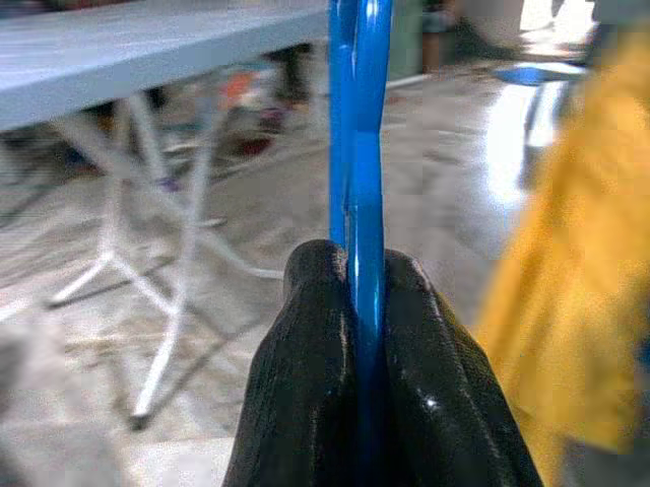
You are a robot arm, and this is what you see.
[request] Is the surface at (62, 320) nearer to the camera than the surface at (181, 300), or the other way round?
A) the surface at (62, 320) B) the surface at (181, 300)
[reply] B
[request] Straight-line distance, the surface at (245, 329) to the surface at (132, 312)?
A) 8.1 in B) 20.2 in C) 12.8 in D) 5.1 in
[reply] C
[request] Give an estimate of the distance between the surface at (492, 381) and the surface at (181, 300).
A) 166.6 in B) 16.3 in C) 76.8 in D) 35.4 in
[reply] D
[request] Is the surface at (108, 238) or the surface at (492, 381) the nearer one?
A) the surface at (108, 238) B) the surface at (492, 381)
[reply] B
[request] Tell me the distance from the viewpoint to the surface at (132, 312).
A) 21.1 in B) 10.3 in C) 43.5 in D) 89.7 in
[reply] C
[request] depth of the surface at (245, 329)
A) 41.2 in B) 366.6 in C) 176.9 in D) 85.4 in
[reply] A
